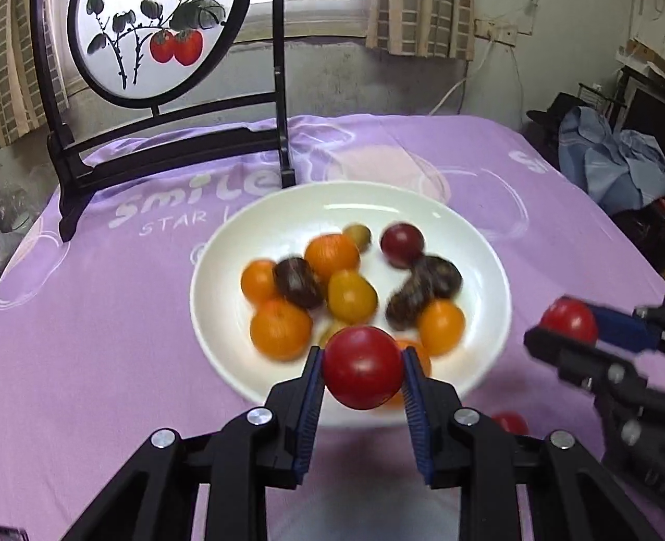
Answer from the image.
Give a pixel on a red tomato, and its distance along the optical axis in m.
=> (x=362, y=366), 0.10 metres
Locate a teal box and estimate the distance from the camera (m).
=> I can't answer that: there isn't a teal box in the photo.
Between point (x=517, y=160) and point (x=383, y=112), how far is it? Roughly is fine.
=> ~0.71 metres
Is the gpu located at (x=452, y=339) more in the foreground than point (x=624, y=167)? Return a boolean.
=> I can't see the gpu here.
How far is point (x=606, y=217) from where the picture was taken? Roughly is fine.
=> The depth is 0.35 metres.
